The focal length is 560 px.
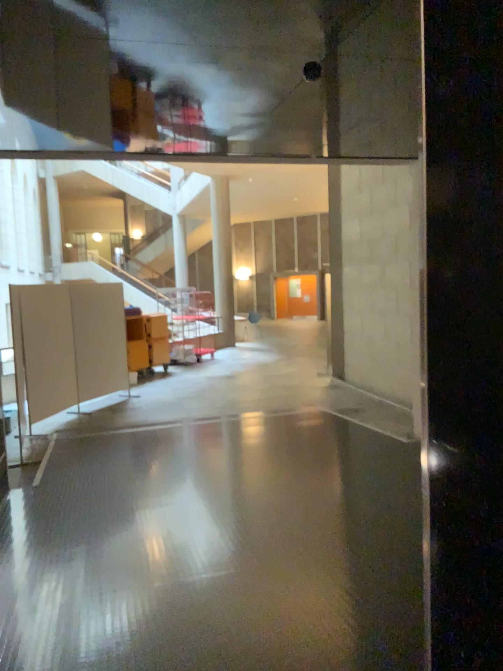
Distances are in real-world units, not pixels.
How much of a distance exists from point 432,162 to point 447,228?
136 mm

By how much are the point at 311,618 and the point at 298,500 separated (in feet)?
4.88

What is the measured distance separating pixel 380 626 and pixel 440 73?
87.4 inches

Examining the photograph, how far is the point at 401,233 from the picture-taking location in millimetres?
1187

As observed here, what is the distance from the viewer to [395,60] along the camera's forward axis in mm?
1145

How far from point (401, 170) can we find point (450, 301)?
311 millimetres

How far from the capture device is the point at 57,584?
9.61 feet

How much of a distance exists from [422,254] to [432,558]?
61 cm

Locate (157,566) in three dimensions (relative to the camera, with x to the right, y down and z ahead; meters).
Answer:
(-0.52, 1.28, 3.09)

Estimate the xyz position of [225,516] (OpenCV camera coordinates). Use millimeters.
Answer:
(-182, 1222, 3760)

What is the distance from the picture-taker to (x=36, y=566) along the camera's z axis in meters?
3.14

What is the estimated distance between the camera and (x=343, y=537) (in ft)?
11.0

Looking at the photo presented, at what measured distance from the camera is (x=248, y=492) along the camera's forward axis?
13.5 feet

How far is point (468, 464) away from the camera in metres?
1.01

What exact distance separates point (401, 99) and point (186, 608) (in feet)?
7.87

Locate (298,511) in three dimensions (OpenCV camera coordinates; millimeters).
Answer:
(312, 1202, 3809)

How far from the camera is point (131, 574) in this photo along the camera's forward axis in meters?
3.00

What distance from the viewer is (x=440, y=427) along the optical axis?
1.06 m
